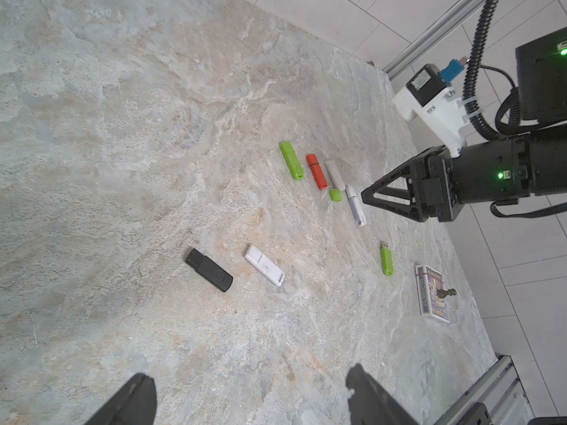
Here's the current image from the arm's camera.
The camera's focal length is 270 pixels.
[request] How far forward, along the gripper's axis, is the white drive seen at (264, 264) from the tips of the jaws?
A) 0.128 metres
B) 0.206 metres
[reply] B)
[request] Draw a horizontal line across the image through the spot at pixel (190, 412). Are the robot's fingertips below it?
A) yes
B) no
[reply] B)
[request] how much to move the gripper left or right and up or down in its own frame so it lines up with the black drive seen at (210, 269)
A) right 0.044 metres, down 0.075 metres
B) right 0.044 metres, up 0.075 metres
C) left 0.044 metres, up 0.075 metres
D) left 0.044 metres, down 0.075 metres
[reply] D)
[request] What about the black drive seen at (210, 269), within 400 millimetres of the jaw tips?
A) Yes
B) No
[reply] A)
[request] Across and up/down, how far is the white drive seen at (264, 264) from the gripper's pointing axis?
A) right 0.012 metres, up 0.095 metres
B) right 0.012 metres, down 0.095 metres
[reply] B)
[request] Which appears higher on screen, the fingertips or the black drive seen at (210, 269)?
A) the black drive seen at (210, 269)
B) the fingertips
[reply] A)
